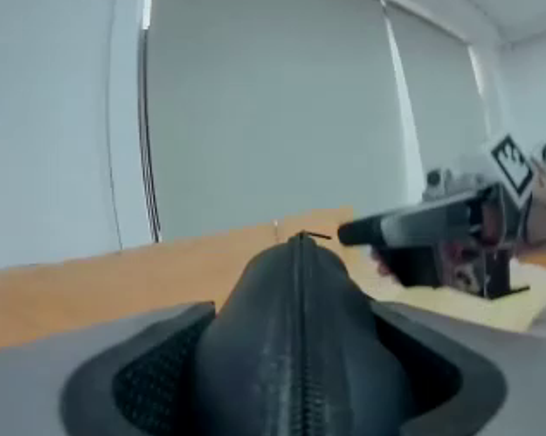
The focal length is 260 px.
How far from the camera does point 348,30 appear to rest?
1.455 metres

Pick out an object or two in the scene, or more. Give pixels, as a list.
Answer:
- zipper (300, 429)

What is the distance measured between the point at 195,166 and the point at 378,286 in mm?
824

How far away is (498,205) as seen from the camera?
160mm

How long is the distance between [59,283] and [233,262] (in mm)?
534

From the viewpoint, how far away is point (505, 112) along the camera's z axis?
2336mm

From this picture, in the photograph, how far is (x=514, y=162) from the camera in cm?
17.4

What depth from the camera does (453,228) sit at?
168 millimetres

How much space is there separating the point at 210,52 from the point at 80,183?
804mm

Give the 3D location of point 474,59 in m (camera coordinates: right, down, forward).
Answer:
(2.557, -1.922, 2.337)

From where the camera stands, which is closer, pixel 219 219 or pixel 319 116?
pixel 219 219

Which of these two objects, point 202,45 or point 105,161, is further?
point 202,45

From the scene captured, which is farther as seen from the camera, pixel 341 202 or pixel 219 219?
pixel 341 202

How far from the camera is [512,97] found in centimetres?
223.6

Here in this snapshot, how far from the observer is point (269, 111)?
3.818 feet

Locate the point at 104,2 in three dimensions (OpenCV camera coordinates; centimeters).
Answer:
(-65.1, -77.4, 66.7)

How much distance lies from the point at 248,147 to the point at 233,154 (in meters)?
0.083

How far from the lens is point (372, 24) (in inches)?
62.44
